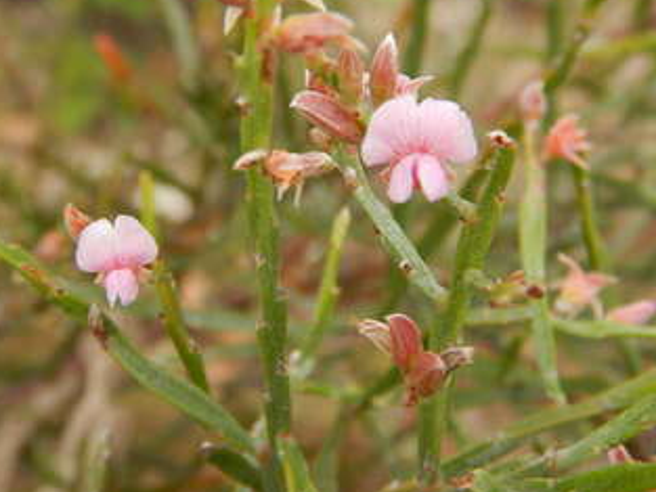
> How far apart are the pink flower seen at x=418, y=145 and the green stem seen at x=462, y=300 in real space, point to point? Report lengths in inches. Reply in plain English.
The real-world distance between the pink flower seen at x=418, y=145 and the green stem seen at x=462, y=300 is approximately 0.5 inches.
> The length of the green stem seen at x=462, y=300 is what? Report lengths in inches. Reply in plain English.
The true length of the green stem seen at x=462, y=300, not its pixel size, is 1.0 inches.
